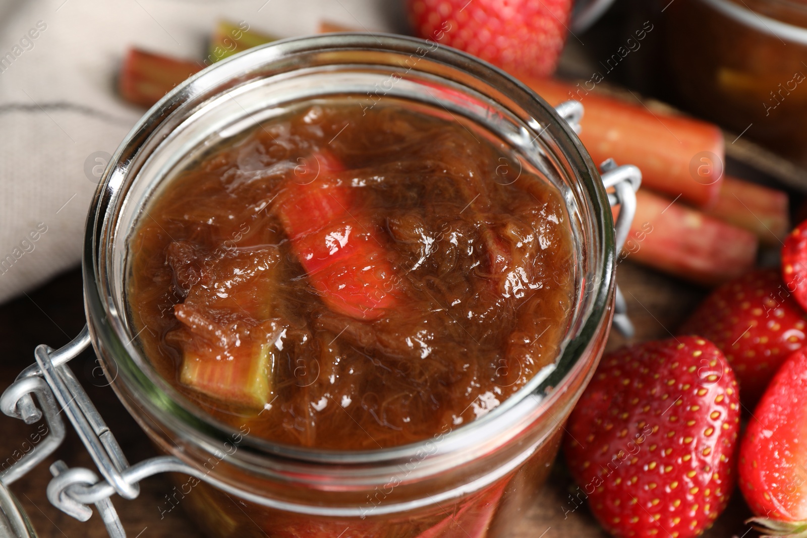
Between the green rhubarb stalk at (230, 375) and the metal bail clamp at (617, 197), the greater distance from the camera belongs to the metal bail clamp.
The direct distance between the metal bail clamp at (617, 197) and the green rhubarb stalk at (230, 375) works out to 7.1 cm.
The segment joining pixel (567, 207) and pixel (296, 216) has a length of 4.3 cm.
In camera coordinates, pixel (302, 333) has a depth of 16.9 cm.
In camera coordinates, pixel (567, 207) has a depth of 18.7 cm.
